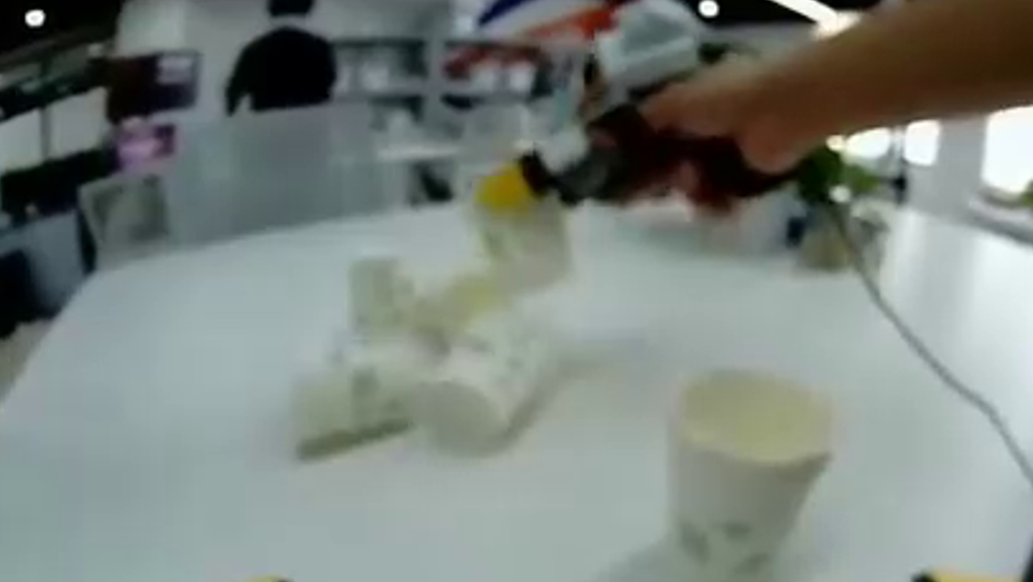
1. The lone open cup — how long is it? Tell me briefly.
Somewhere around 9.0 cm.
